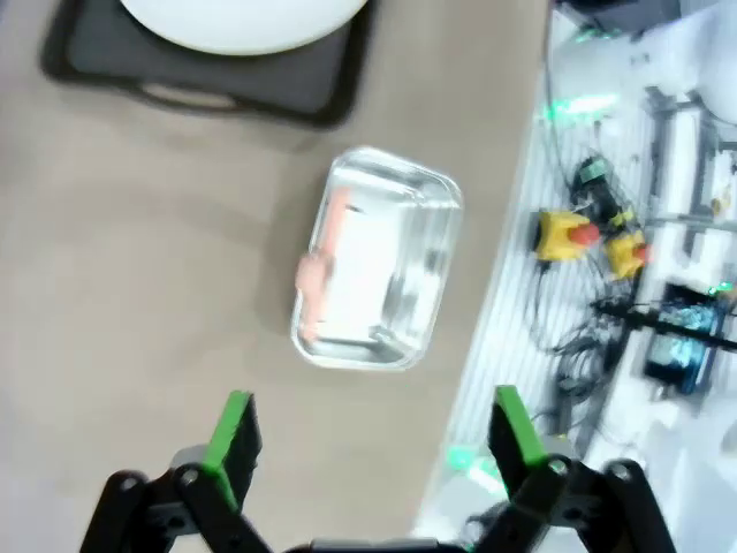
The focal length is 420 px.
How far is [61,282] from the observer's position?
299 millimetres

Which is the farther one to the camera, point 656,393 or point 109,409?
point 656,393

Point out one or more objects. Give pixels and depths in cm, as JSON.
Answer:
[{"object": "pan", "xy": [432, 264], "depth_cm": 39.3}, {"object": "table", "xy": [137, 288], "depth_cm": 33.0}, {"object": "tray", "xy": [230, 99], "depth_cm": 32.8}]

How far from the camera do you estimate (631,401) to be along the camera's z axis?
881 mm

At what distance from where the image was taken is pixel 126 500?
78mm

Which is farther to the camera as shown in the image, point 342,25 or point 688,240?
point 688,240

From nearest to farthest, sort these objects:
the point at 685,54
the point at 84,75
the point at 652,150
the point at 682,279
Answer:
the point at 84,75
the point at 685,54
the point at 652,150
the point at 682,279

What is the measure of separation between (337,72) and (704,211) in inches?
43.05

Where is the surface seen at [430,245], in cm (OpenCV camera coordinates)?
(6.1, -3.6, 39.9)

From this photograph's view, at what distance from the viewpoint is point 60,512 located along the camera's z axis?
319 mm

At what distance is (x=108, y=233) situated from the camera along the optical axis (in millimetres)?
311

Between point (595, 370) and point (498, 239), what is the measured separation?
1.813ft

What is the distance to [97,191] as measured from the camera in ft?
0.982

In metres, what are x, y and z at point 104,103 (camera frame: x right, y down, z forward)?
(-0.224, -0.153, 0.284)

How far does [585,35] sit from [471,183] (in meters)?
0.483

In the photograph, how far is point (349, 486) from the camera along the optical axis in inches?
18.08

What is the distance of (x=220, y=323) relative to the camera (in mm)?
367

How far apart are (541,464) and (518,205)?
628 millimetres
